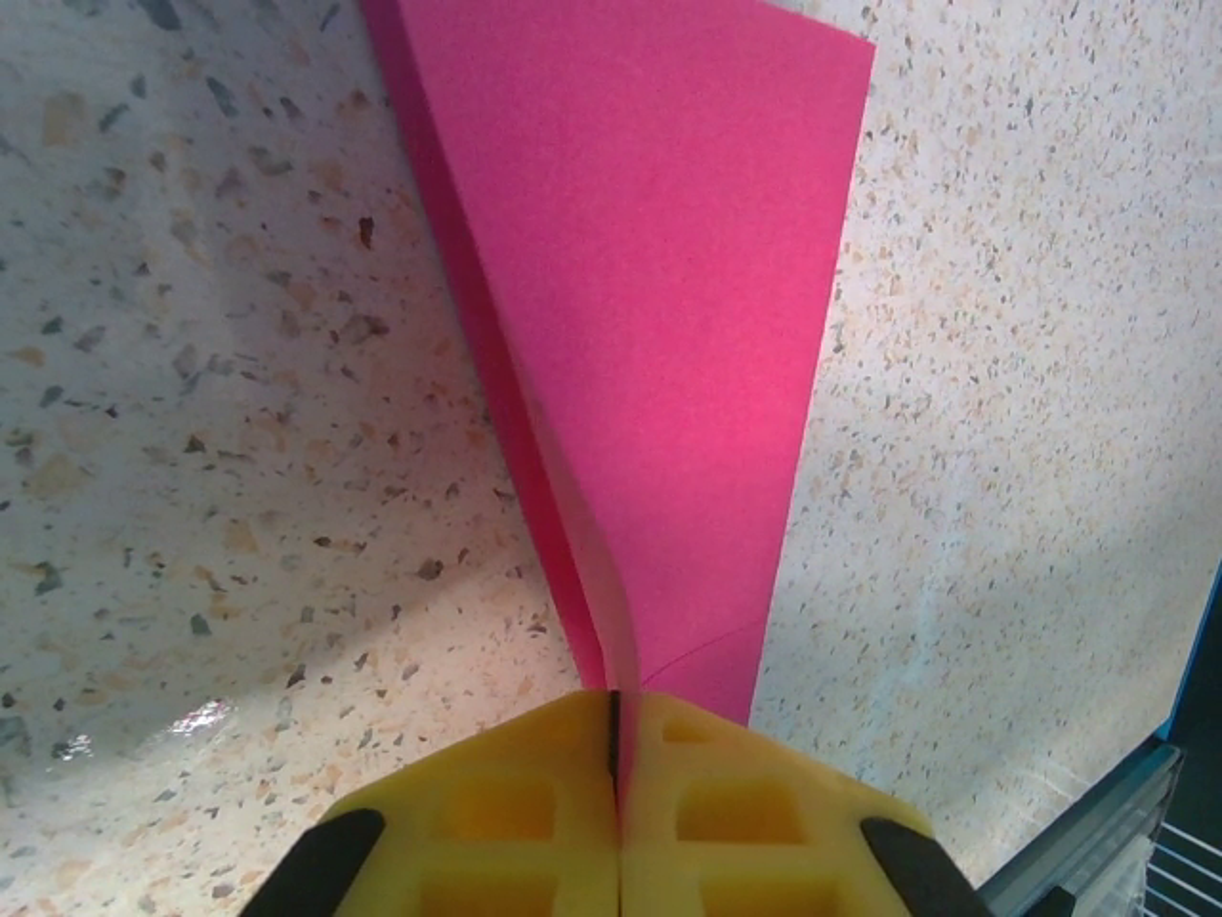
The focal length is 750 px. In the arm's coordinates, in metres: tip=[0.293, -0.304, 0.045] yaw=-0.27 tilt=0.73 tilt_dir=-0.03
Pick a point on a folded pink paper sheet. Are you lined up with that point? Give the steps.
Folded pink paper sheet: pixel (650, 287)
Spot straight below the gripper: (480, 622)
Offset right in the picture ≈ 0.034 m
Offset up in the picture ≈ 0.050 m
Picture right, in the arm's axes = (cos(yaw), sin(yaw)) = (cos(-0.27), sin(-0.27)) = (0.964, -0.267)
Picture up, in the arm's axes = (-sin(yaw), cos(yaw)) = (0.267, 0.964)
Move = offset right × picture right + offset up × picture up = 0.034 × (0.964, -0.267) + 0.050 × (0.267, 0.964) = (0.046, 0.039) m
Target = tip + move = (0.293, -0.304) + (0.046, 0.039) = (0.339, -0.265) m
Length of the move = √(0.046² + 0.039²) = 0.060 m
Lined up (within 0.02 m)? 0.060 ≥ 0.02, so no
